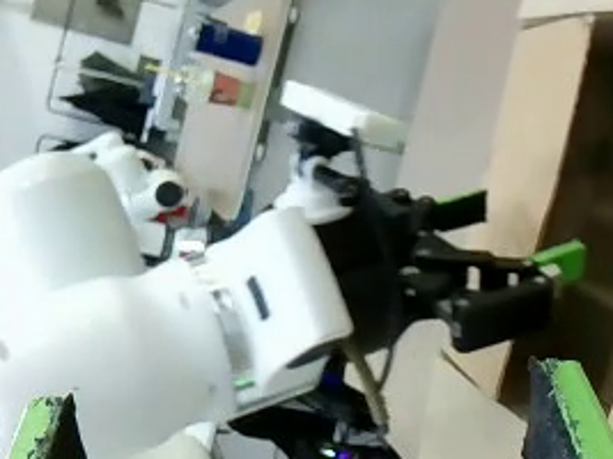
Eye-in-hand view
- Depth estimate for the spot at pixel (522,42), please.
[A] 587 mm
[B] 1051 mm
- A
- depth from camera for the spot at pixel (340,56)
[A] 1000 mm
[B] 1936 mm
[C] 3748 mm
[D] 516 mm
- C
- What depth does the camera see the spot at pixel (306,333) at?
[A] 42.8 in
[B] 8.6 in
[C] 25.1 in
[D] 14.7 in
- D
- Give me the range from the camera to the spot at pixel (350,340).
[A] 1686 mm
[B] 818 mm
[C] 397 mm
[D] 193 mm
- C
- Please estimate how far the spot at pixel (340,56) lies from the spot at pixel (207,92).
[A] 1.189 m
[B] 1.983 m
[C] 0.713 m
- B
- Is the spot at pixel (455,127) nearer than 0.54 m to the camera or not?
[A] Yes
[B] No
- B
